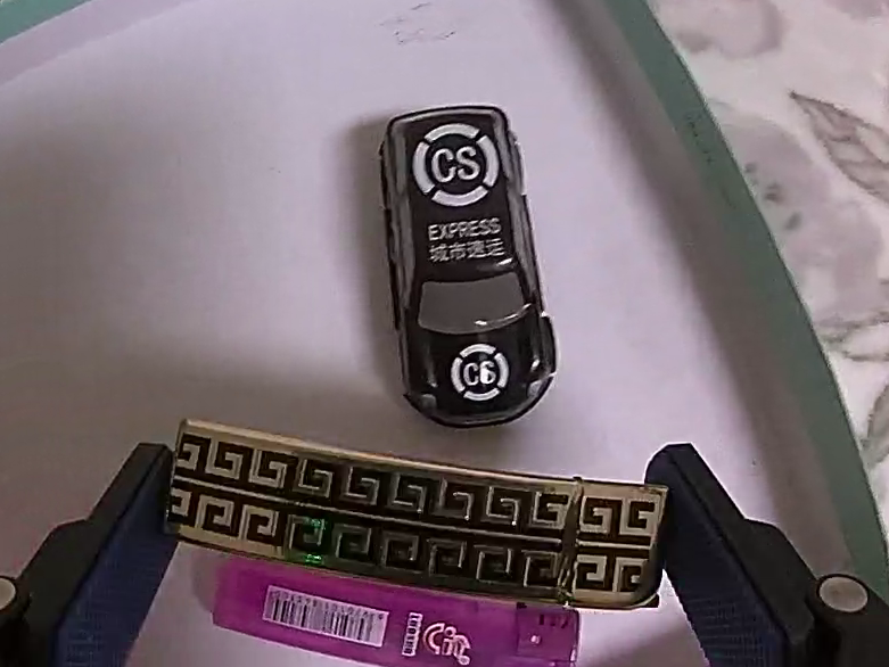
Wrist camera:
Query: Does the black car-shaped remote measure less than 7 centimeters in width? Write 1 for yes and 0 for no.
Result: 1
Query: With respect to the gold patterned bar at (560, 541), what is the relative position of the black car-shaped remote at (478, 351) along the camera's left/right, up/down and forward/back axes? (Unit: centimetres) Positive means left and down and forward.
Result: [0.9, -2.4, 4.2]
